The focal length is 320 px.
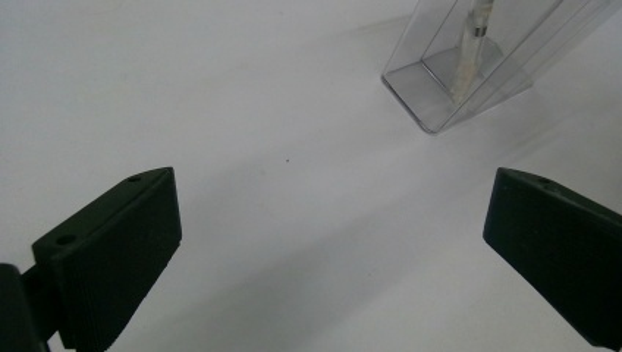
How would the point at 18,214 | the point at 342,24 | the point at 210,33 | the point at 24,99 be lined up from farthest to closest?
the point at 342,24
the point at 210,33
the point at 24,99
the point at 18,214

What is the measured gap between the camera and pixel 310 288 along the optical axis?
0.157 meters

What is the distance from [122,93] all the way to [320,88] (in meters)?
0.121

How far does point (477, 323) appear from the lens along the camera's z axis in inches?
6.47

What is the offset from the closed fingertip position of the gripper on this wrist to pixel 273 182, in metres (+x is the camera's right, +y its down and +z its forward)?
(-0.031, -0.004, 0.065)

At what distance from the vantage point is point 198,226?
6.32 inches

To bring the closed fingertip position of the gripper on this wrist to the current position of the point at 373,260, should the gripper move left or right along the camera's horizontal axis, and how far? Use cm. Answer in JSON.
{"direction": "right", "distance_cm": 2.3}

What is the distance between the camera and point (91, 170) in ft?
0.535

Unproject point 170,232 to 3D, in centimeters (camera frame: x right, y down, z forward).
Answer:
(-3.6, 1.5, 8.2)

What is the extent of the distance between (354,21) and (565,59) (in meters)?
0.197

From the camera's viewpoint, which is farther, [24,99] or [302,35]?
[302,35]

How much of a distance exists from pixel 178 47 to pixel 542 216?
0.713 feet

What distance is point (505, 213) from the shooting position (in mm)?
85

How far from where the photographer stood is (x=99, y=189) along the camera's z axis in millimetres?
160

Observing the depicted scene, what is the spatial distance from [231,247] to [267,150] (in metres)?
0.060

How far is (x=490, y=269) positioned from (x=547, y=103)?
159mm

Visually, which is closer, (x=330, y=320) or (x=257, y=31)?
(x=330, y=320)

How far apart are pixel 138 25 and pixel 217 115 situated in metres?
0.089

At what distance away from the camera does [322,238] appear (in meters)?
0.169

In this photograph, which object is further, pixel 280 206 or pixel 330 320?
pixel 280 206

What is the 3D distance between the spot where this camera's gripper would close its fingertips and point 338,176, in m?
0.074

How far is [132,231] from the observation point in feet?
0.225

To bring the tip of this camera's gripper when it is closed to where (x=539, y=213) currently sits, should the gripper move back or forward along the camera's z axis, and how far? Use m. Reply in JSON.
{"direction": "back", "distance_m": 0.038}

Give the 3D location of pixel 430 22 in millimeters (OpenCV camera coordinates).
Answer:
(76, -97, 201)

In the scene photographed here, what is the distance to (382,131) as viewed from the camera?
8.20 inches

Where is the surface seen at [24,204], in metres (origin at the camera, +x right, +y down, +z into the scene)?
(-0.137, 0.013, 0.150)

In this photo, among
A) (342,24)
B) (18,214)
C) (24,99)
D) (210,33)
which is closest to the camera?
(18,214)
